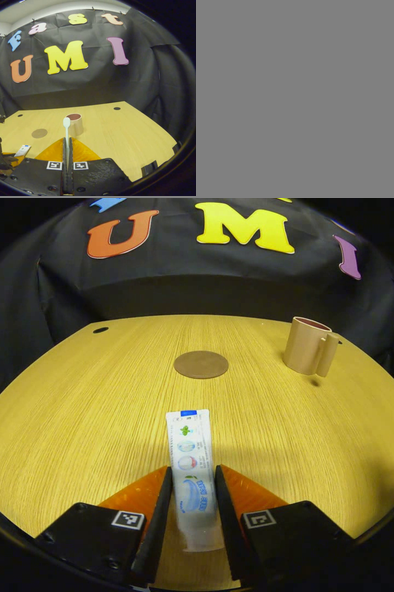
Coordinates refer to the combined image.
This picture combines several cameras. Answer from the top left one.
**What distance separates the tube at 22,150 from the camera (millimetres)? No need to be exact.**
Looks like 190mm.

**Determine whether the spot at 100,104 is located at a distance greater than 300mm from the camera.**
yep

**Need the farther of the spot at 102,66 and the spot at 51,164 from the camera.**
I'd go with the spot at 102,66.

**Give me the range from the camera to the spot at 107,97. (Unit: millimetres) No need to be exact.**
The camera is 760mm from the spot at 107,97.

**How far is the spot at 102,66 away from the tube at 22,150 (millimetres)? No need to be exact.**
That's roughly 792mm.

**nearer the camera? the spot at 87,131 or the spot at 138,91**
The spot at 87,131 is nearer the lens.

